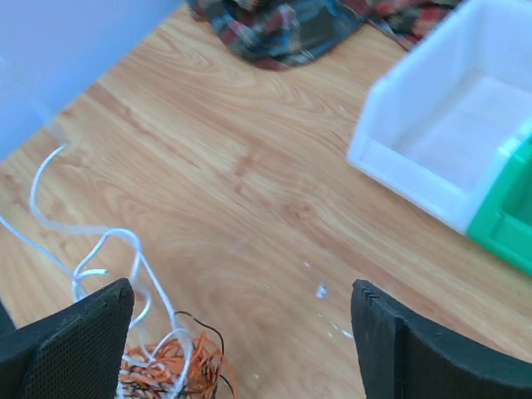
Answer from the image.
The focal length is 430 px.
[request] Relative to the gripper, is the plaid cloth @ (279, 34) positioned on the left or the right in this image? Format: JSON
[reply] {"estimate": "right"}
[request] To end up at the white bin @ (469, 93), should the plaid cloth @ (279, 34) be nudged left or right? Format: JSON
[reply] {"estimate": "right"}
